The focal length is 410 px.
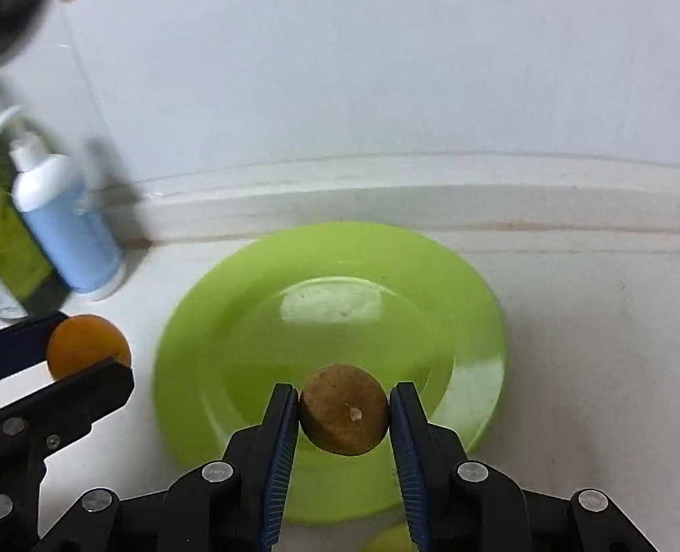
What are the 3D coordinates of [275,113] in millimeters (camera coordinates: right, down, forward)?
(-48, -121, 286)

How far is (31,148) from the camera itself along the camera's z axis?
0.233 m

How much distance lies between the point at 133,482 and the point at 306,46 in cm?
30.2

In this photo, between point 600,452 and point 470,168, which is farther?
point 470,168

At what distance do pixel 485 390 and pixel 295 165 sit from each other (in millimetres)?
220

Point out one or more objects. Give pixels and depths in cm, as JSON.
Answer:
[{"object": "green plate", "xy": [402, 287], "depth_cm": 27.6}]

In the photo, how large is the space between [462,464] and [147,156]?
1.125ft

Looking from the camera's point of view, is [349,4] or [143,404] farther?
[143,404]

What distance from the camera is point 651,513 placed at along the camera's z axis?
0.145m

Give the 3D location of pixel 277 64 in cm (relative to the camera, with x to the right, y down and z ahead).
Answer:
(-4.4, -14.9, 25.8)

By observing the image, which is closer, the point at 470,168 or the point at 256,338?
the point at 256,338

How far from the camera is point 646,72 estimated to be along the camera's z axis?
21.4cm

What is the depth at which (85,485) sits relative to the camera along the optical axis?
200 millimetres

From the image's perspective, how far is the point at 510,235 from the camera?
0.313 meters

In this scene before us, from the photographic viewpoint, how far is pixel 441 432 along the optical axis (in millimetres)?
93

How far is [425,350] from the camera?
24.0 cm

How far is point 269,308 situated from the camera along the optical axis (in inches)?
11.09

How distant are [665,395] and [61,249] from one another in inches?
17.76
